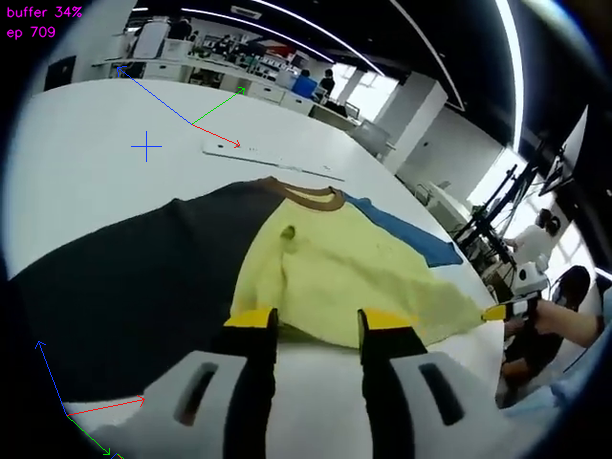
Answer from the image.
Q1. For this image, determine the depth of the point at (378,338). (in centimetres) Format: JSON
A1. {"value_cm": 7.4}

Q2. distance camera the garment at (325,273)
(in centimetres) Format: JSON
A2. {"value_cm": 19.0}

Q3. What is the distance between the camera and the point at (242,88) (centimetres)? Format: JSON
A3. {"value_cm": 181.2}

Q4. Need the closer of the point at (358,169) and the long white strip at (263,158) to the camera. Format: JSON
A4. {"value": "long white strip at (263,158)"}

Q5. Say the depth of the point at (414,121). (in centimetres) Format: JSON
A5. {"value_cm": 342.1}

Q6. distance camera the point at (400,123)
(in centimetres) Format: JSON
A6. {"value_cm": 357.4}

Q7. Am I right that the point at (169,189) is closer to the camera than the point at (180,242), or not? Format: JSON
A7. {"value": false}

